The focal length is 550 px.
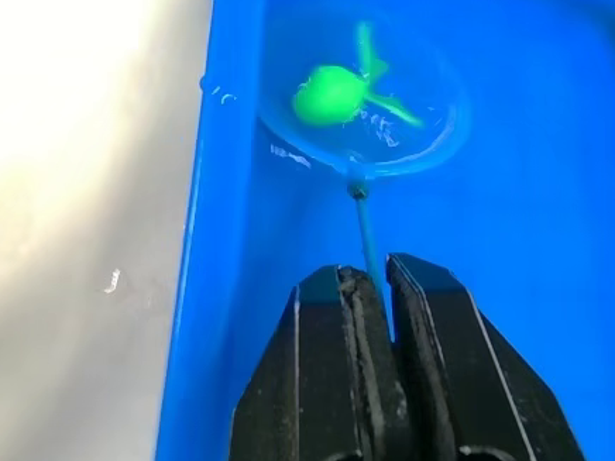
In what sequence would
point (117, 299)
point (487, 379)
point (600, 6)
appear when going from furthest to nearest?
point (600, 6) → point (117, 299) → point (487, 379)

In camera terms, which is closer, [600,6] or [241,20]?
[241,20]

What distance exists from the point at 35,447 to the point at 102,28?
0.439 ft

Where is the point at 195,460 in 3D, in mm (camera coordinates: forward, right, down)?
(76, -16, 32)

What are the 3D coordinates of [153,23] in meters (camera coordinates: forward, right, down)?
(0.195, -0.054, -0.072)

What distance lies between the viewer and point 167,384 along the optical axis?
80 millimetres

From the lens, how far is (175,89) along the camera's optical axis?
7.31 inches

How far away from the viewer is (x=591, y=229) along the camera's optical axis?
18.9 cm

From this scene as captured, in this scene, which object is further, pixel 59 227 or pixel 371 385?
pixel 59 227

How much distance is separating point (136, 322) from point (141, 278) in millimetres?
13

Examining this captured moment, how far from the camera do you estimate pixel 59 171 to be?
168 mm

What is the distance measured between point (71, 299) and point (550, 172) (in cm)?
16.2

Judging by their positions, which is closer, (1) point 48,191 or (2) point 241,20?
(2) point 241,20

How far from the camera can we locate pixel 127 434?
145 millimetres

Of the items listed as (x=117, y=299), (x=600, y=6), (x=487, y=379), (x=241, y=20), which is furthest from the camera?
(x=600, y=6)

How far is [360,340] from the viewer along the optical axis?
0.228 ft

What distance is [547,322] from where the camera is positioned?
0.17 metres

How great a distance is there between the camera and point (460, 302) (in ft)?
0.23

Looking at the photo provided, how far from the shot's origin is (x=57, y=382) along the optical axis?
0.480 feet

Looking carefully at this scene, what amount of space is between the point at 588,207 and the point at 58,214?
0.17 m

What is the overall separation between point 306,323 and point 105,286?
0.11 m

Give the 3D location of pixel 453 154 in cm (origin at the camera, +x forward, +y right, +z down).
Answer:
(18.1, 4.8, -2.5)

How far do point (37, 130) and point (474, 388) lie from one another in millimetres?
158
